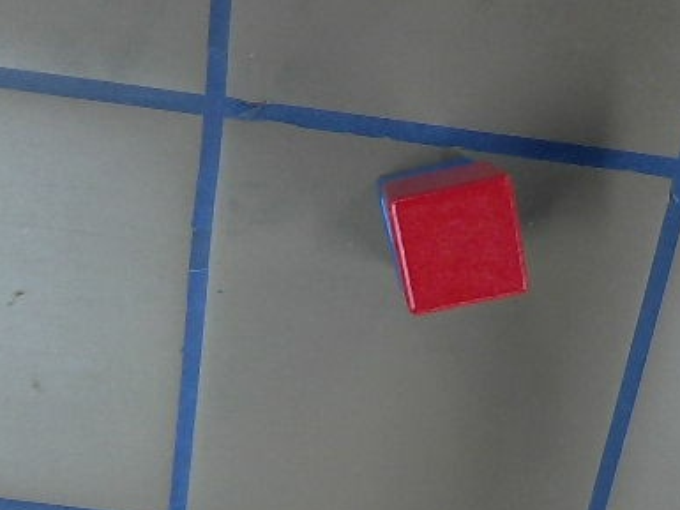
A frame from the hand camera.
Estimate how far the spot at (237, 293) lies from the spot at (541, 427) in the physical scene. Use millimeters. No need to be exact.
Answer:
The estimated distance from the spot at (237, 293) to the spot at (541, 427) is 183 millimeters.
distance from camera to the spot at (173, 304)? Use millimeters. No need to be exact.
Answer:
The camera is separated from the spot at (173, 304) by 435 millimeters.
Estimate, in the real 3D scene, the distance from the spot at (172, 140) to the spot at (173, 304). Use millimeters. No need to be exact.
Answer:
The distance of the spot at (172, 140) from the spot at (173, 304) is about 86 millimeters.
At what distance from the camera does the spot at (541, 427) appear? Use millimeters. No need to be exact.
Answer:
The spot at (541, 427) appears at a camera distance of 452 millimeters.
